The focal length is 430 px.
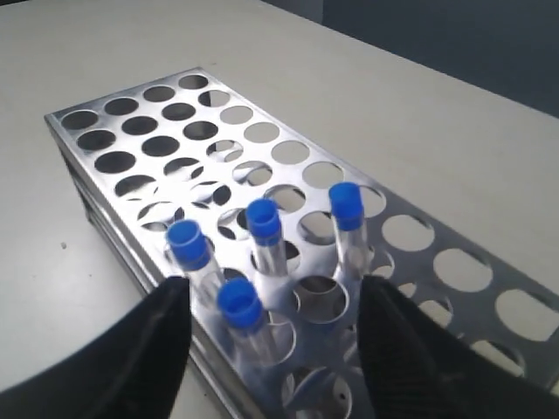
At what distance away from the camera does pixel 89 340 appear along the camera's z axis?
24.2 cm

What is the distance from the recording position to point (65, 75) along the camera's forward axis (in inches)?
19.66

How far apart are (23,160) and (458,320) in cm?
36.4

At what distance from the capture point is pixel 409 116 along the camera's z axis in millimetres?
429

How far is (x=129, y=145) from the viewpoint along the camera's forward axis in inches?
9.51

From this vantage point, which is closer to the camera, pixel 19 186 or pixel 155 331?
pixel 155 331

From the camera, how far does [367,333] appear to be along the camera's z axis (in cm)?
11.0

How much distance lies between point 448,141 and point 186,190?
0.897 feet

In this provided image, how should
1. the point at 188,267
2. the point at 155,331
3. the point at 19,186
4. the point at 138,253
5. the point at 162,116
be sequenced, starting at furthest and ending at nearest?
the point at 19,186, the point at 162,116, the point at 138,253, the point at 188,267, the point at 155,331

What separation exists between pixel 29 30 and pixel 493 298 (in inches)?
26.50

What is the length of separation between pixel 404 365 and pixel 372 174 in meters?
0.281

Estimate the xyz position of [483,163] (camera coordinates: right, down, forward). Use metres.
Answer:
(0.174, -0.023, 0.368)

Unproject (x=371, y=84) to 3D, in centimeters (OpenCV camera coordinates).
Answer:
(10.4, -11.9, 48.3)

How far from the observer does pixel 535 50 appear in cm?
68.2

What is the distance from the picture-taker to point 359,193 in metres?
0.153

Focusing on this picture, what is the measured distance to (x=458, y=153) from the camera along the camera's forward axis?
1.248 feet

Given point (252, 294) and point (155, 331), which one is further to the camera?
point (252, 294)

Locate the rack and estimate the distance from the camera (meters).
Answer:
(54, 121), 0.258 meters
